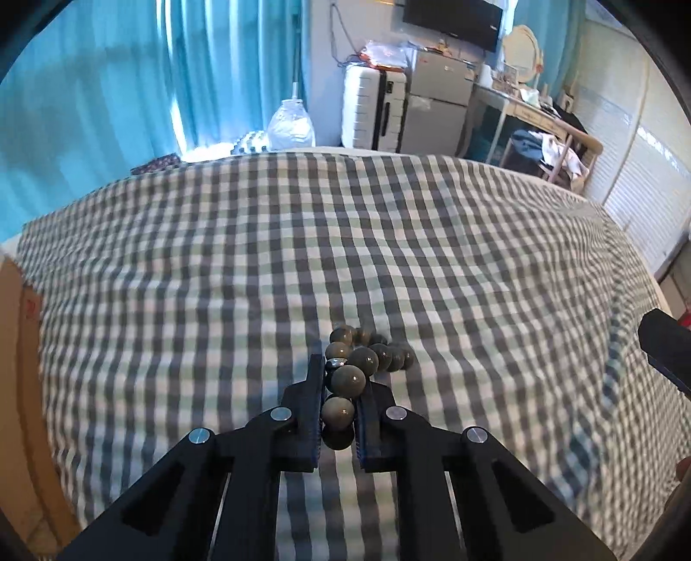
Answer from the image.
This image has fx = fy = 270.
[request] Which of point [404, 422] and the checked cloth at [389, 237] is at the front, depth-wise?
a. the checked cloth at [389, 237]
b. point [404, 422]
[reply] b.
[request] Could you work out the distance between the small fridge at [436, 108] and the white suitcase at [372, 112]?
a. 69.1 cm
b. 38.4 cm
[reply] b.
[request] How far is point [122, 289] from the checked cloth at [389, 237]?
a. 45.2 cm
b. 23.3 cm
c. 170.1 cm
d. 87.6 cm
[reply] b.
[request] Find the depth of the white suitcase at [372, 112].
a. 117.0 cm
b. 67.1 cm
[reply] a.
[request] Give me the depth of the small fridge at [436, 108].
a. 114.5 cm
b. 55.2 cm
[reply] a.
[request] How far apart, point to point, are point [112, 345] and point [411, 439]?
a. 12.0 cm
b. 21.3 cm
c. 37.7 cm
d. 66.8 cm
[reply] b.
